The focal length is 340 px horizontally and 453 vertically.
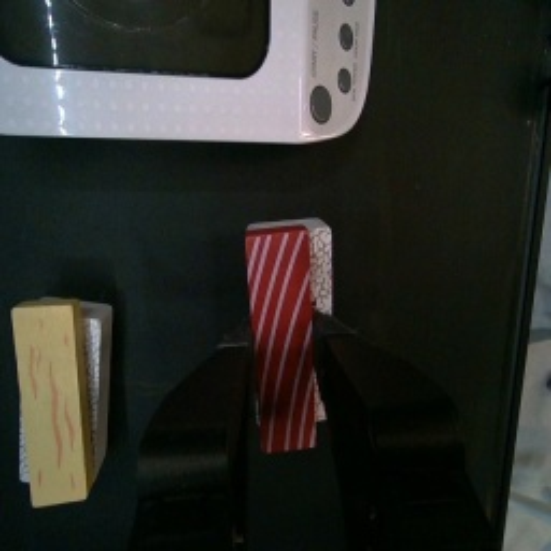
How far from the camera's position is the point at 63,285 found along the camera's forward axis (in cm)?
15.1

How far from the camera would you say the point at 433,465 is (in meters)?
0.071

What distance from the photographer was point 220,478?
2.74 inches
